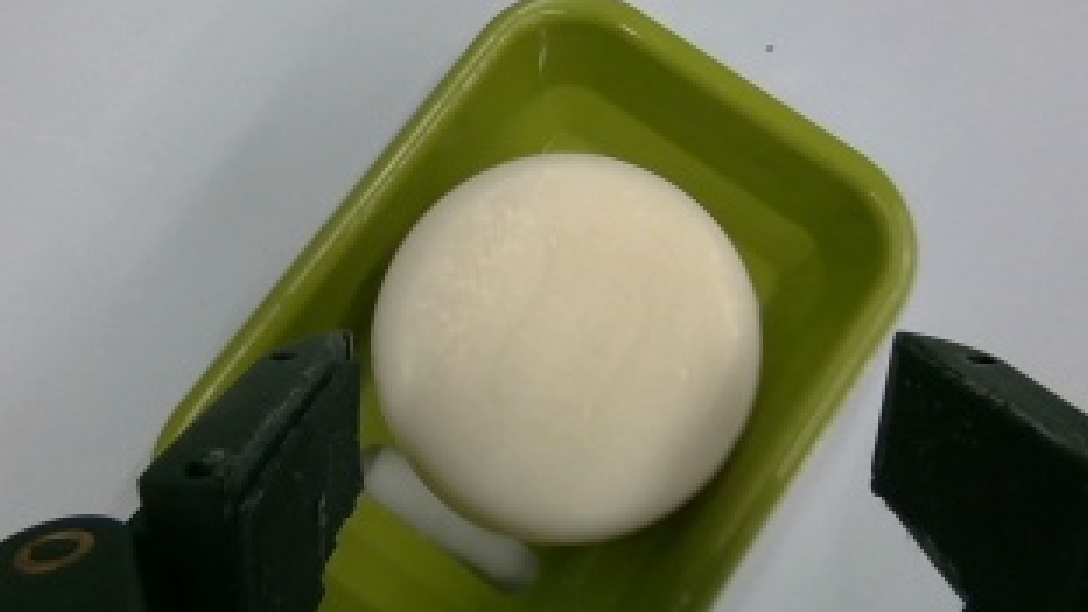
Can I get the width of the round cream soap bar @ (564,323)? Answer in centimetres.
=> The true width of the round cream soap bar @ (564,323) is 6.3 centimetres.
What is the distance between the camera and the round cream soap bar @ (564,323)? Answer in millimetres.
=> Measured from the camera, the round cream soap bar @ (564,323) is 120 millimetres away.
